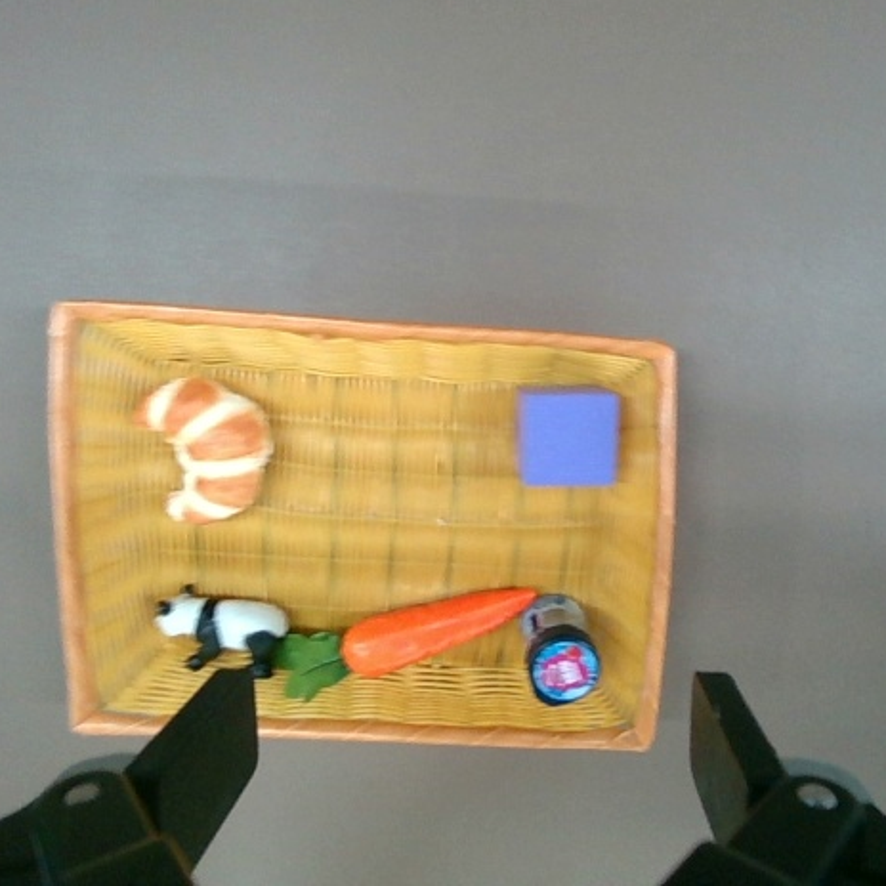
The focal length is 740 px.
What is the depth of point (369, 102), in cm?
51.3
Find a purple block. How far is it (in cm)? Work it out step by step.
Pixel: (566, 422)
Opposite edges: (520, 437), (617, 437)
Span in pixels = 617 - 520 = 97 px
Actual span ≈ 6.4 cm
Depth = focal length × actual span / span in pixels = 740 × 6.4 / 97 = 48.8 cm
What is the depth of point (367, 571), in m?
0.546
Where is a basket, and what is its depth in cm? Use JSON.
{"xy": [392, 503], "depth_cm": 54.2}
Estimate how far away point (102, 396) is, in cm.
48.7
